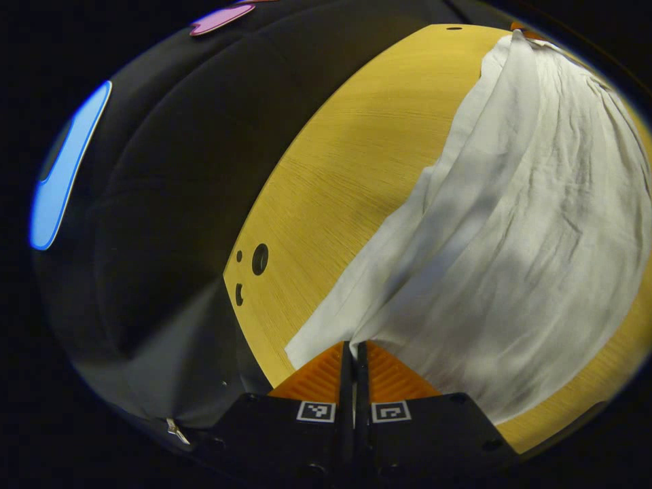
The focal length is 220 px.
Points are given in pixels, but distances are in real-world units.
The direct distance between the spot at (320, 273) and the spot at (370, 410) works out to 184 millimetres.
Along the camera's viewing axis, the spot at (169, 253) is 347 millimetres out.
Of the spot at (425, 399) and the spot at (320, 273), the shallower in depth is the spot at (425, 399).
In this image, the depth of the spot at (508, 156) is roughly 111 millimetres.
A straight line from the spot at (227, 269) to the spot at (339, 354) would be 422 millimetres long.
A straight line from the spot at (169, 253) to the spot at (508, 156) would be 517 millimetres long.
Comparing how far the spot at (370, 410) and the spot at (339, 354) are from the camera, the farther is the spot at (339, 354).
